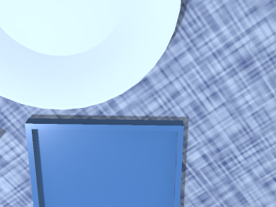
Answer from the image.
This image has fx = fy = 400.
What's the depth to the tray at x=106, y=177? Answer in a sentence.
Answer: Judging by eye, the tray at x=106, y=177 is 0.395 metres from the camera.
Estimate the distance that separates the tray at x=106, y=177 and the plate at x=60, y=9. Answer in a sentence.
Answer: The plate at x=60, y=9 lies at a distance from the tray at x=106, y=177 of about 0.165 metres.
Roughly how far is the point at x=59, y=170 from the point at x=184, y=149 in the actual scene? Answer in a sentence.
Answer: A straight line from the point at x=59, y=170 to the point at x=184, y=149 would be 0.123 metres long.
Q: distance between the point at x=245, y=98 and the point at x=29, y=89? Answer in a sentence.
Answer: The 3D distance between the point at x=245, y=98 and the point at x=29, y=89 comes to 0.192 metres.
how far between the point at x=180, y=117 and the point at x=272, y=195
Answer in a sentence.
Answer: Measured point to point, the point at x=180, y=117 and the point at x=272, y=195 are 0.130 metres apart.
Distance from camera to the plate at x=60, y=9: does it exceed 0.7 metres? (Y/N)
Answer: N.
